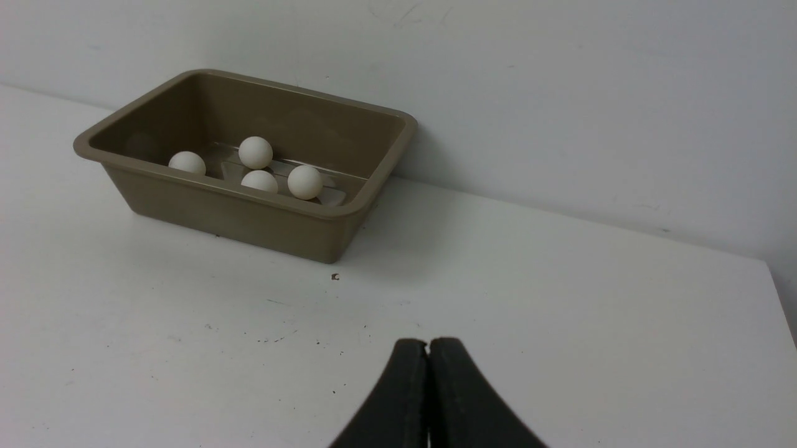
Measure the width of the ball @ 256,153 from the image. approximately 0.040 m
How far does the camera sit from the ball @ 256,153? approximately 0.676 m
